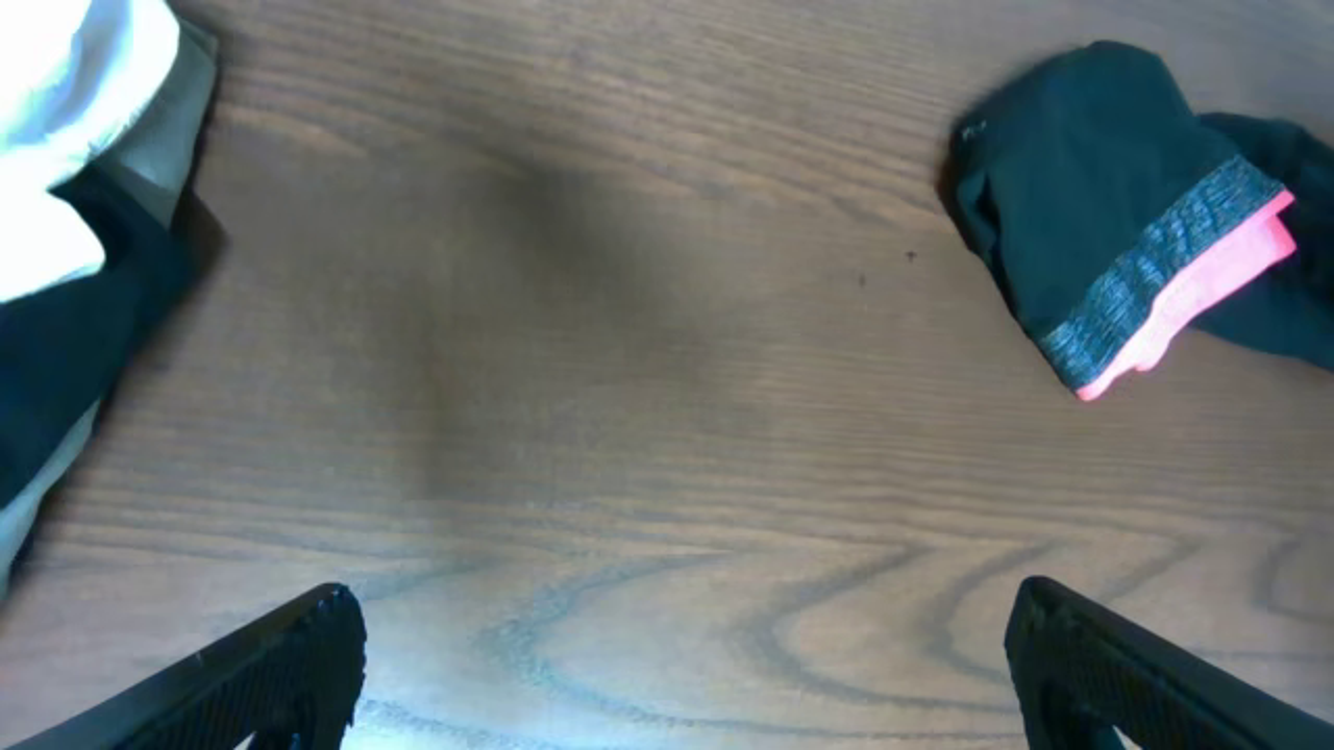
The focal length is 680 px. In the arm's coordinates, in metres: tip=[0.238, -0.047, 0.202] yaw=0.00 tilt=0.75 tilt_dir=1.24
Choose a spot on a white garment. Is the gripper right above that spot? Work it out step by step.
White garment: pixel (86, 48)
Spot straight below the gripper: (523, 565)
Offset right in the image ≈ -0.155 m
Offset up in the image ≈ 0.161 m
Image right, in the arm's axes = (cos(yaw), sin(yaw)) = (cos(0.00), sin(0.00)) = (1.000, 0.000)
Image up, in the arm's axes = (-sin(yaw), cos(yaw)) = (0.000, 1.000)
Move = offset right × image right + offset up × image up = -0.155 × (1.000, 0.000) + 0.161 × (0.000, 1.000) = (-0.155, 0.161) m
Target = tip + move = (0.238, -0.047) + (-0.155, 0.161) = (0.083, 0.114) m
Distance to move = √((-0.155)² + 0.161²) = 0.223 m
Lined up (within 0.02 m)? 0.223 ≥ 0.02, so no
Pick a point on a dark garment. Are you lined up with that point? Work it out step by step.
Dark garment: pixel (1099, 188)
Spot straight below the gripper: (523, 565)
Offset right in the image ≈ 0.311 m
Offset up in the image ≈ 0.214 m
Image right, in the arm's axes = (cos(yaw), sin(yaw)) = (cos(0.00), sin(0.00)) = (1.000, 0.000)
Image up, in the arm's axes = (-sin(yaw), cos(yaw)) = (0.000, 1.000)
Move = offset right × image right + offset up × image up = 0.311 × (1.000, 0.000) + 0.214 × (0.000, 1.000) = (0.311, 0.214) m
Target = tip + move = (0.238, -0.047) + (0.311, 0.214) = (0.549, 0.167) m
Distance to move = √(0.311² + 0.214²) = 0.378 m
Lined up (within 0.02 m)? 0.378 ≥ 0.02, so no
